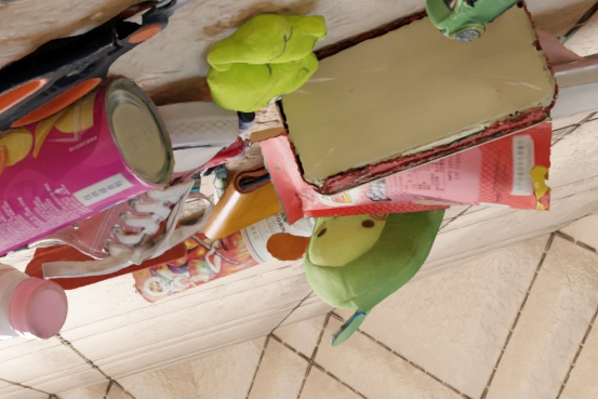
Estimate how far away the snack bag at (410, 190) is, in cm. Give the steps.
Edges: (271, 179), (550, 165)
Actual size across the line of sight ≈ 20.7 cm
Size in pixels = √((550 − 271)² + (179 − 165)²) = 279 px
Focal length ≈ 990 px
Depth = focal length × actual size / size in pixels = 990 × 20.7 / 279 = 73.5 cm
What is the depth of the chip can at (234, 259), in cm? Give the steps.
Edges: (134, 280), (314, 228)
Actual size across the line of sight ≈ 19.7 cm
Size in pixels = √((314 − 134)² + (280 − 228)²) = 187 px
Depth = focal length × actual size / size in pixels = 990 × 19.7 / 187 = 104.3 cm
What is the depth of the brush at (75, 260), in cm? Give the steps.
Edges: (27, 263), (177, 257)
Actual size across the line of sight ≈ 13.6 cm
Size in pixels = √((177 − 27)² + (263 − 257)²) = 150 px
Depth = focal length × actual size / size in pixels = 990 × 13.6 / 150 = 89.8 cm
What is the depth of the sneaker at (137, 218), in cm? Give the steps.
Edges: (214, 103), (57, 280)
Actual size across the line of sight ≈ 16.9 cm
Size in pixels = √((214 − 57)² + (280 − 103)²) = 237 px
Depth = focal length × actual size / size in pixels = 990 × 16.9 / 237 = 70.6 cm
